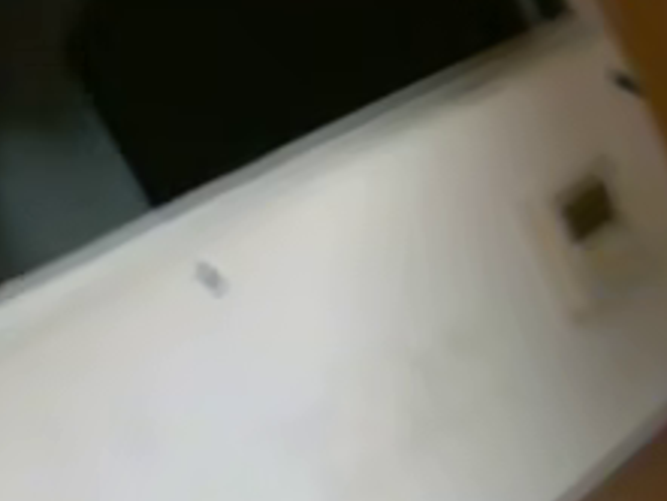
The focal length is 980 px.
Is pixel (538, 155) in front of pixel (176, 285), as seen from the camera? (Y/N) N
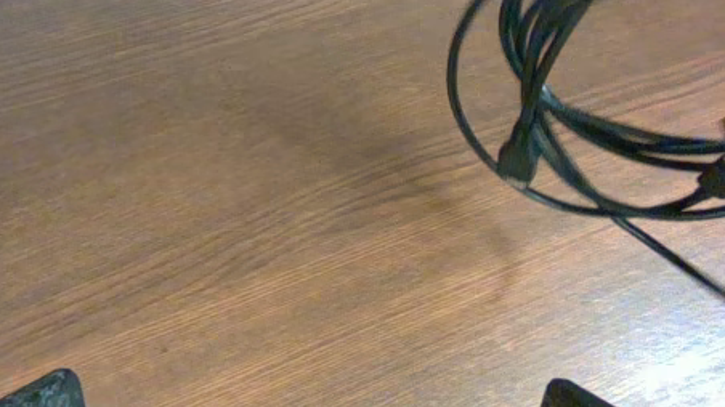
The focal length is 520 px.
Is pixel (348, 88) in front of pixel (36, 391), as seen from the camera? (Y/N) N
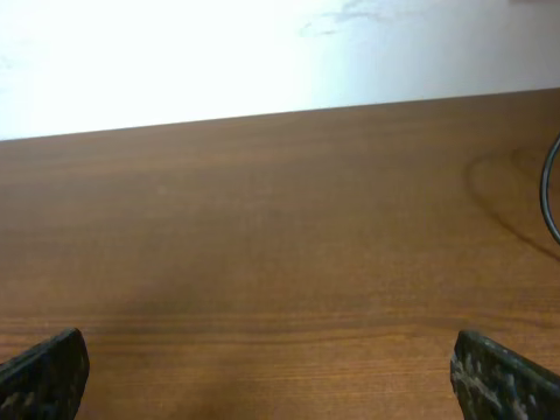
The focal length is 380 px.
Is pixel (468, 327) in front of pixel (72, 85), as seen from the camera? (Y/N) Y
